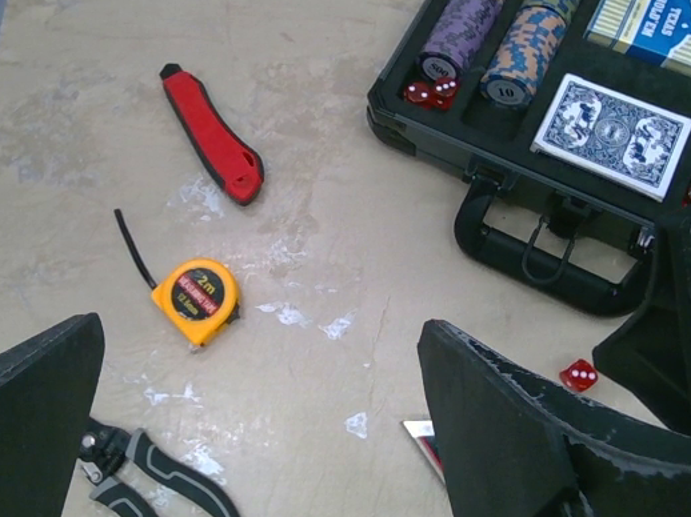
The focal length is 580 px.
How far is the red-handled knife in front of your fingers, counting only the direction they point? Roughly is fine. Roughly 0.27 meters.
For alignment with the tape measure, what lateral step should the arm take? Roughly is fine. My estimate is 0.06 meters left.
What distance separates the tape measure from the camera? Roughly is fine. The tape measure sits about 0.43 meters away.
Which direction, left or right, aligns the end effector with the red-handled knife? From what I can see, left.
